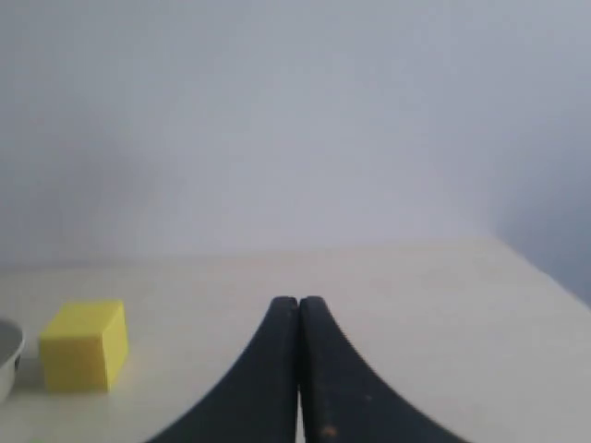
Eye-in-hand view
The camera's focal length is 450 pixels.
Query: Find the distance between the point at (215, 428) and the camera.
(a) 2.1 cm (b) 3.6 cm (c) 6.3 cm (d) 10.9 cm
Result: (c) 6.3 cm
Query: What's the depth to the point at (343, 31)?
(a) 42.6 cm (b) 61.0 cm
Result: (b) 61.0 cm
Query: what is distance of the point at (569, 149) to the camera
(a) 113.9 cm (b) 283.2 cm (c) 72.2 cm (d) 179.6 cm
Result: (c) 72.2 cm
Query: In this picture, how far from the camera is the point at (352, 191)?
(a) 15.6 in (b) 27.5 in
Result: (b) 27.5 in
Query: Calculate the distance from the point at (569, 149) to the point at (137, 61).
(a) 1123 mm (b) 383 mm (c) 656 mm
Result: (c) 656 mm
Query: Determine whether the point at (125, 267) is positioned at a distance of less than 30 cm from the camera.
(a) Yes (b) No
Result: (b) No
